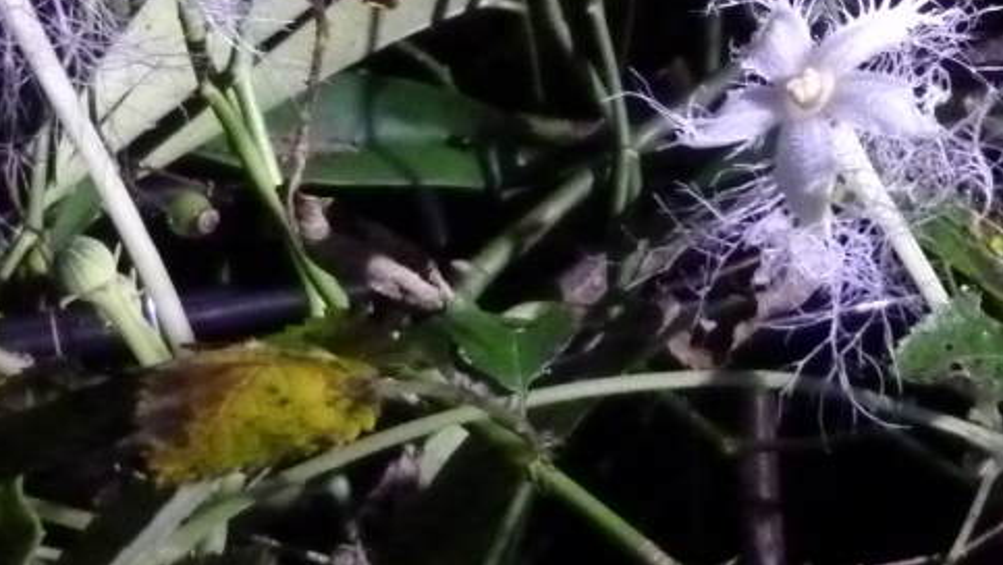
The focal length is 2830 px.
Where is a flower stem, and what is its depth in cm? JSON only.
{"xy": [50, 71], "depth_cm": 33.9}
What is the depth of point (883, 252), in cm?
37.7
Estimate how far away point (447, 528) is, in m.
0.37
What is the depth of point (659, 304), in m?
0.39
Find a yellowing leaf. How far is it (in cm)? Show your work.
Location: (250, 410)
Opposite edges: (140, 428), (374, 391)
Apparent span = √((374 - 140)² + (428 - 391)²) = 237 px
Physical span ≈ 2.6 cm
Distance from the camera = focal length × physical span / apparent span = 2830 × 2.6 / 237 = 31.0 cm
